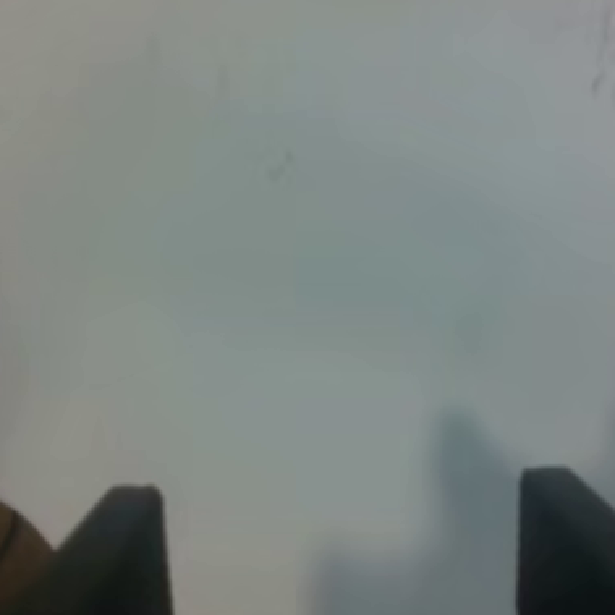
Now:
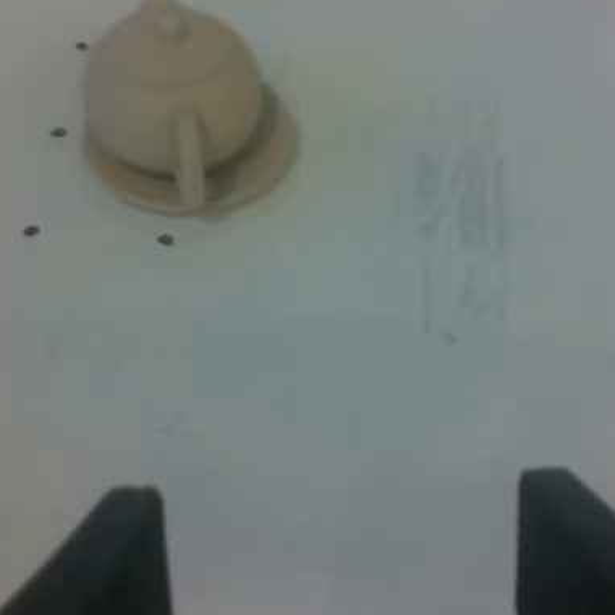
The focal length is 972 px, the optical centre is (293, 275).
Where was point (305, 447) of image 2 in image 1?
[429, 213]
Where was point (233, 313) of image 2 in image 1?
[365, 35]
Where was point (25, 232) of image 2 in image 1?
out of view
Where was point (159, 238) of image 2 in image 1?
out of view
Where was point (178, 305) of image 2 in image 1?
[300, 16]
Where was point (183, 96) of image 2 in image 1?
out of view
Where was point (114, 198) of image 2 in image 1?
out of view
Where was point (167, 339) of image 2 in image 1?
[283, 58]
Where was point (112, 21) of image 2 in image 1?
out of view
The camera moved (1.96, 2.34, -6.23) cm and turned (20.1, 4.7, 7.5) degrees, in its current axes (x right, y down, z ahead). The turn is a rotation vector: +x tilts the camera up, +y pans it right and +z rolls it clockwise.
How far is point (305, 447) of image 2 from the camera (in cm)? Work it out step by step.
Match in image 1: (429, 213)
Lens distortion: small
Without the rotation = (429, 213) rotated by (-20.1, -4.7, -7.5) degrees = (365, 547)
Disparity in y = 547 - 447 = 100 px
Pixels from centre = 547 - 275 = 272 px
Depth = (focal length × move down - pixels from centre × move ahead) / disparity = (972 × 2.34 - 272 × (-6.23)) / 100 = (2274.48 - (-1694.56)) / 100 = 3969.04 / 100 = 39.7 cm
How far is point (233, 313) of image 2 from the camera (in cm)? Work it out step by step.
Match in image 1: (365, 35)
Lens distortion: small
Without the rotation = (365, 35) rotated by (-20.1, -4.7, -7.5) degrees = (275, 379)
Disparity in y = 379 - 313 = 66 px
Pixels from centre = 379 - 275 = 104 px
Depth = (focal length × move down - pixels from centre × move ahead) / disparity = (972 × 2.34 - 104 × (-6.23)) / 66 = (2274.48 - (-647.92)) / 66 = 2922.4 / 66 = 44.3 cm
